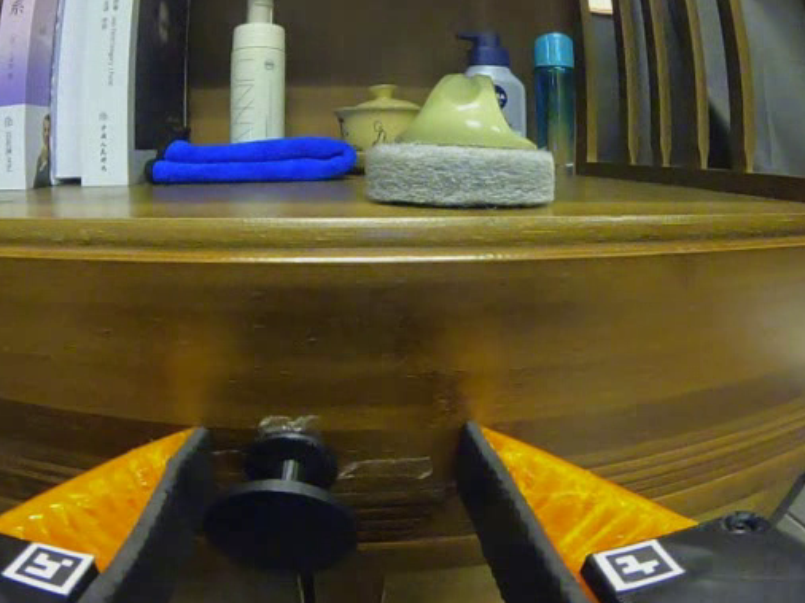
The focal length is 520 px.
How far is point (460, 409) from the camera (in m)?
0.147
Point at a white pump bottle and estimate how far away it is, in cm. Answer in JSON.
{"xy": [256, 35], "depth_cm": 37.7}
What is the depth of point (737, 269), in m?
0.145
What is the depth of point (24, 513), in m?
0.084
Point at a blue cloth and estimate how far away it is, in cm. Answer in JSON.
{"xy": [285, 147], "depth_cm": 34.1}
